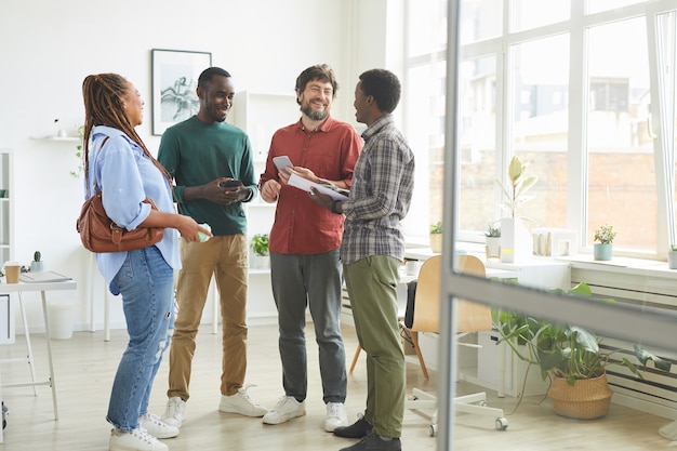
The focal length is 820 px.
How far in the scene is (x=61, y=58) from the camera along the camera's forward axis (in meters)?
6.44

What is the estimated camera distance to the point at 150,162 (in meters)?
3.25

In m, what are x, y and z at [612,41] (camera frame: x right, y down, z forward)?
(0.53, -0.35, 1.57)

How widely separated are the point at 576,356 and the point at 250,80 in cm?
610

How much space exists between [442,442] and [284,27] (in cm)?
615

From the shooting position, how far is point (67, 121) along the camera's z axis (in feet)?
21.2

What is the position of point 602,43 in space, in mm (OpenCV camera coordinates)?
(548, -376, 1690)

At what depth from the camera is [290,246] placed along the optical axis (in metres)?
3.76

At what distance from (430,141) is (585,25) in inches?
208

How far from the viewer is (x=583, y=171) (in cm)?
192

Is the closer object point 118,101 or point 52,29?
point 118,101

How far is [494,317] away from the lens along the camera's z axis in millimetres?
1447

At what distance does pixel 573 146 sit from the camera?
1.97 meters

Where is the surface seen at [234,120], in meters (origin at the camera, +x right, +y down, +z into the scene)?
(-0.92, -0.93, 7.20)

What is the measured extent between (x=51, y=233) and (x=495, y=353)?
5.57 metres

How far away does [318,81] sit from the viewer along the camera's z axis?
375 centimetres

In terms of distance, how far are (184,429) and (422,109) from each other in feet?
13.2

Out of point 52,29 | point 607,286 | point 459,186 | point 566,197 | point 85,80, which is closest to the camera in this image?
point 607,286

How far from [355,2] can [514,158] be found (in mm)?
5907

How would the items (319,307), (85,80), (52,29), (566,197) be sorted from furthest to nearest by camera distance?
1. (52,29)
2. (319,307)
3. (85,80)
4. (566,197)

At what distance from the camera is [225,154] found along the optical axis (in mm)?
3916

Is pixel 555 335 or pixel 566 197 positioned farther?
pixel 566 197

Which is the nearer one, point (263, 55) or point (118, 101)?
point (118, 101)
